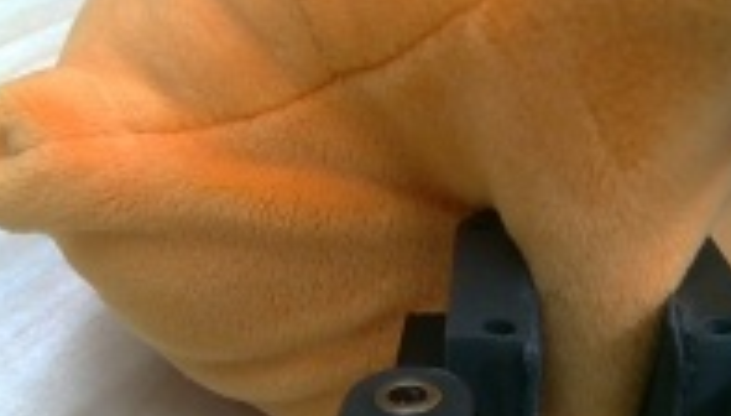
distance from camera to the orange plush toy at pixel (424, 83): 8 cm.
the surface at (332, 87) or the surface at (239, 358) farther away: The surface at (239, 358).
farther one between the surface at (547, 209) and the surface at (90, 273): The surface at (90, 273).
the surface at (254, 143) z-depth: 10 cm.
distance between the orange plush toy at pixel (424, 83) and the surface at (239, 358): 5 cm.
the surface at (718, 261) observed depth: 9 cm.
